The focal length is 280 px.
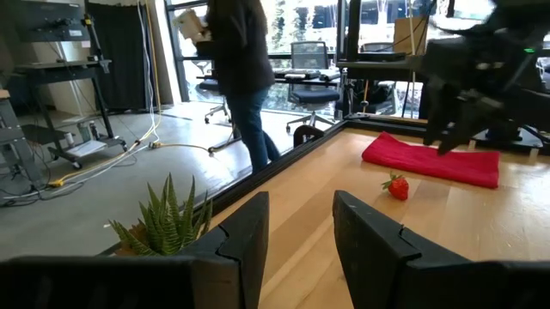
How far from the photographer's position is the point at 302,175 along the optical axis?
1.826 feet

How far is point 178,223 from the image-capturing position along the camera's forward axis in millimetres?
256

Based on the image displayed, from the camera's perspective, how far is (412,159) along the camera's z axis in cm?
56.1

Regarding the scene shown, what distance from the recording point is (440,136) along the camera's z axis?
1.234 ft

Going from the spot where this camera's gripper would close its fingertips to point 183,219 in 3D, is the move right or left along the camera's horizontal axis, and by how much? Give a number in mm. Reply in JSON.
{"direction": "left", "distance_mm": 98}

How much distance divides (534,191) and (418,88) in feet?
2.066

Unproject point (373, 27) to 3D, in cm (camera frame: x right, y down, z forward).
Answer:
(102.2, -138.9, 295.0)

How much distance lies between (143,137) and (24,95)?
50.18 inches

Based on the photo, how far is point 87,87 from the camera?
3.882 metres

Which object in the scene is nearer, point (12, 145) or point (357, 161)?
point (357, 161)

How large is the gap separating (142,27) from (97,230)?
3065 millimetres

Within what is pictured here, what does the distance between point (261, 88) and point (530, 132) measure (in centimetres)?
119.7

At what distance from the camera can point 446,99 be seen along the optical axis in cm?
33.5

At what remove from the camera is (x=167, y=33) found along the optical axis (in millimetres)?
4407

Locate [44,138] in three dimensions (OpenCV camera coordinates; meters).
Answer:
(-2.240, -0.177, 2.640)

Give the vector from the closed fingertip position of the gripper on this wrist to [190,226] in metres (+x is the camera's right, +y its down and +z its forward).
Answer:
(-0.092, 0.046, 0.151)

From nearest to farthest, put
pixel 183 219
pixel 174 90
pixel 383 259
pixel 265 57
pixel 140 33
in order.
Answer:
pixel 383 259
pixel 183 219
pixel 265 57
pixel 140 33
pixel 174 90

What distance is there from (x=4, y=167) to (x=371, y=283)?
3.563m

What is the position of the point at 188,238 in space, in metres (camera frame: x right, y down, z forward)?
(-0.081, 0.074, 0.251)

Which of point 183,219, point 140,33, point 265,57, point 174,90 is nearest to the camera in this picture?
point 183,219

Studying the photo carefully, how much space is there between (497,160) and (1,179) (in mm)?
3517

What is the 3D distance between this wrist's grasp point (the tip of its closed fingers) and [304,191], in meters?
0.394

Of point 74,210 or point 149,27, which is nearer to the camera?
point 74,210

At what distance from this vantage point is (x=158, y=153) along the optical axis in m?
2.982

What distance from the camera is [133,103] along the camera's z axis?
4.121 m

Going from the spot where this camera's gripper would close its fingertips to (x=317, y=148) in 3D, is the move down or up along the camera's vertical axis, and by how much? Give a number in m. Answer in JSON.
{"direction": "up", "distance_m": 0.041}

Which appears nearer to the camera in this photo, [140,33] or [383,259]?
[383,259]
